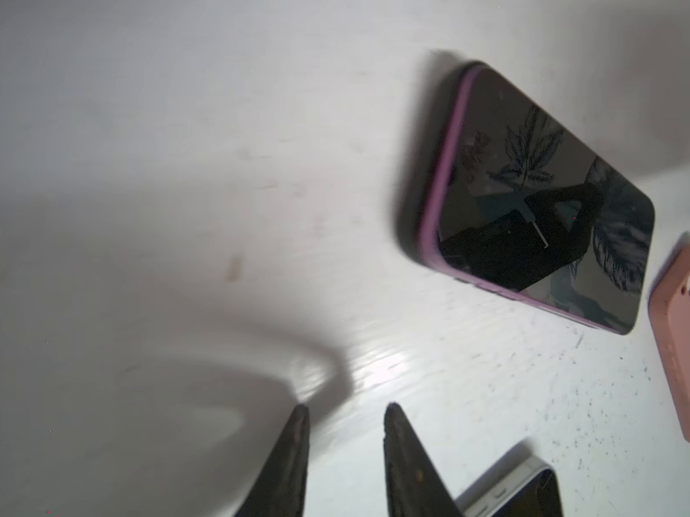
How far off is the surface at (458,52) from whoever took this picture?
Around 11.3 cm.
How far off is the surface at (623,101) from whoever took this picture?
Around 16.3 cm.
How far off is the surface at (559,286) from whoever took this picture?
Around 12.6 cm.
How far off is the surface at (670,134) from whoever took this picture?
Around 19.1 cm.
How far off is the surface at (435,301) from whoever took this picture?
Around 11.9 cm.
How far off is the surface at (654,332) from whoever took this picture?
Around 20.0 cm.
